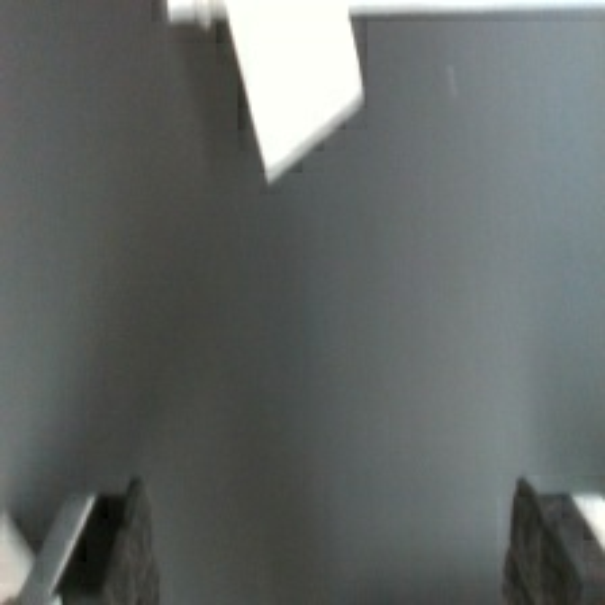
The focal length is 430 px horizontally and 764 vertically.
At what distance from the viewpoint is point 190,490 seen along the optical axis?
18.0 centimetres

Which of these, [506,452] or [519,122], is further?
[506,452]

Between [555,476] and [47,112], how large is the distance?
218mm

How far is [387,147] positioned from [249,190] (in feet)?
0.17

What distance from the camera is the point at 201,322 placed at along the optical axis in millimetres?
168

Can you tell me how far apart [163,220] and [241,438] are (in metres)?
0.06

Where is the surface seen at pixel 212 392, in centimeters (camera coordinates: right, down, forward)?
(-3.9, 2.2, 17.3)

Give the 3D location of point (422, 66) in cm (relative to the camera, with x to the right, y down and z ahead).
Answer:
(4.2, -4.7, 15.3)

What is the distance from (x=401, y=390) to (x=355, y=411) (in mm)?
20

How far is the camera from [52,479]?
0.580 ft

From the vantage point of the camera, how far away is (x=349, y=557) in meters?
0.19

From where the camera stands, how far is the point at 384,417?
0.18 meters

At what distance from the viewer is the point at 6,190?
15.6 cm

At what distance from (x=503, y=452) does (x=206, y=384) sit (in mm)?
126

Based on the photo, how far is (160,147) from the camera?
155mm

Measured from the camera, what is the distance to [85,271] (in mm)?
162

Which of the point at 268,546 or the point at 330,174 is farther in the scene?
the point at 268,546

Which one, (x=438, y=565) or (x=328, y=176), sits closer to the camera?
(x=328, y=176)

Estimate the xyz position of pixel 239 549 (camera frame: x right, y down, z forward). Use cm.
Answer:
(-3.0, 6.2, 18.6)

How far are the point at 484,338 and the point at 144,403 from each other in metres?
0.14

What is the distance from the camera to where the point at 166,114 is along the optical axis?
15.3cm
